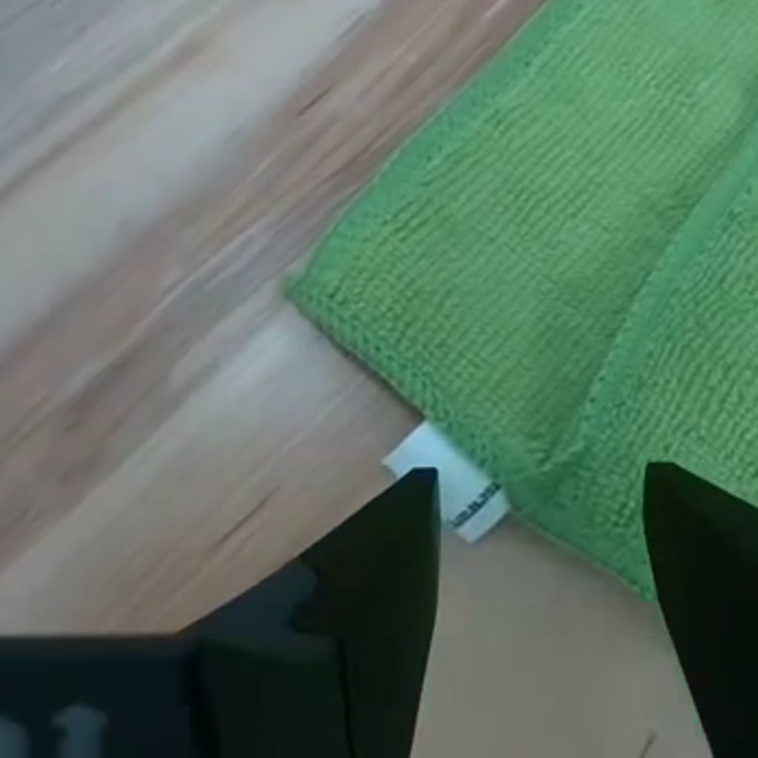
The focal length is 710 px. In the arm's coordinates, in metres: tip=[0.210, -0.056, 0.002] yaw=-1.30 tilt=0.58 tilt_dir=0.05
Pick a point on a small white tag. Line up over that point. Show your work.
Small white tag: pixel (474, 504)
Going straight down, the gripper lands at: (523, 499)
Offset right in the picture ~ -0.008 m
Offset up in the picture ~ -0.001 m
Picture right, in the arm's axes = (cos(yaw), sin(yaw)) = (cos(-1.30), sin(-1.30)) = (0.267, -0.964)
Picture up, in the arm's axes = (-sin(yaw), cos(yaw)) = (0.964, 0.267)
Move = offset right * picture right + offset up * picture up = -0.008 * (0.267, -0.964) + (-0.001) * (0.964, 0.267) = (-0.003, 0.007) m
Target = tip + move = (0.210, -0.056) + (-0.003, 0.007) = (0.207, -0.049) m
Distance to move = sqrt((-0.003)**2 + 0.007**2) = 0.008 m
Already lined up (within 0.02 m)? 0.008 < 0.02, so yes
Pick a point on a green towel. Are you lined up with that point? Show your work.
Green towel: pixel (754, 248)
Going straight down, the gripper lands at: (523, 499)
Offset right in the picture ~ 0.046 m
Offset up in the picture ~ 0.047 m
Picture right, in the arm's axes = (cos(yaw), sin(yaw)) = (cos(-1.30), sin(-1.30)) = (0.267, -0.964)
Picture up, in the arm's axes = (-sin(yaw), cos(yaw)) = (0.964, 0.267)
Move = offset right * picture right + offset up * picture up = 0.046 * (0.267, -0.964) + 0.047 * (0.964, 0.267) = (0.058, -0.032) m
Target = tip + move = (0.210, -0.056) + (0.058, -0.032) = (0.268, -0.088) m
Distance to move = sqrt(0.058**2 + (-0.032)**2) = 0.066 m
Lined up (within 0.02 m)? 0.066 >= 0.02, so no
